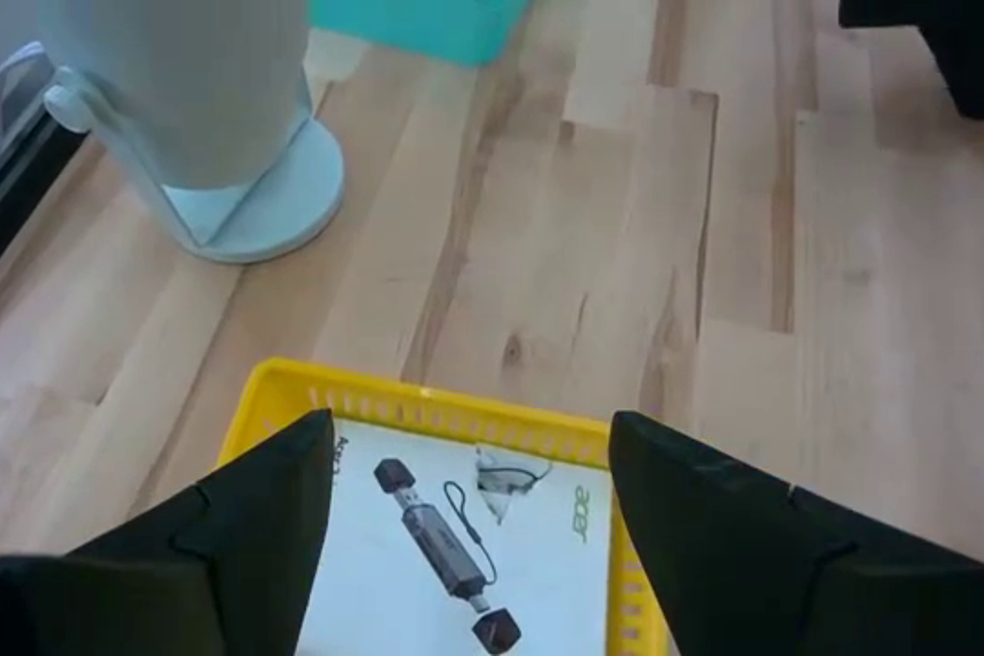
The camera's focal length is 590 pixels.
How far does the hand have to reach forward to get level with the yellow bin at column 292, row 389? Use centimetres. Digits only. 10.6
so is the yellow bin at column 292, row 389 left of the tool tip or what Yes
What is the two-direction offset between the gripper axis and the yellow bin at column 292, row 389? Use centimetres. 5.9 left / 4.0 down
